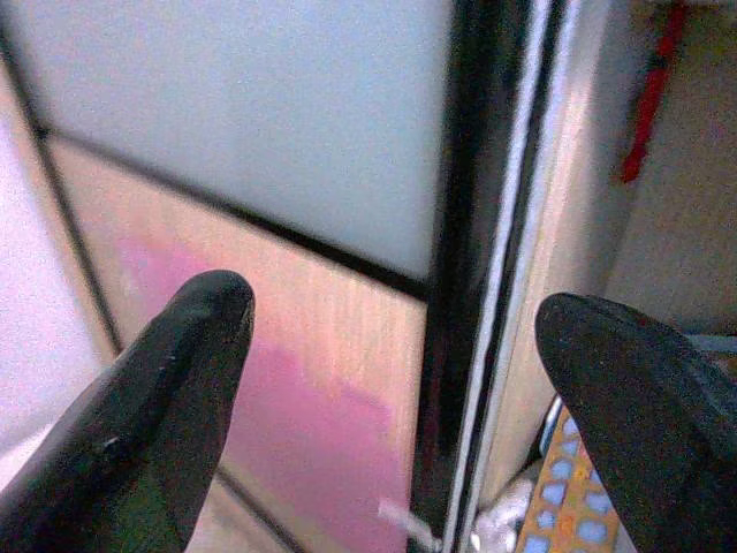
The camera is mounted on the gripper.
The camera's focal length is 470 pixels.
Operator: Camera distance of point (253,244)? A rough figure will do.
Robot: Approximately 379 mm
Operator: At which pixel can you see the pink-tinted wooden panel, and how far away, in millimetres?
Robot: (324,392), 410 mm
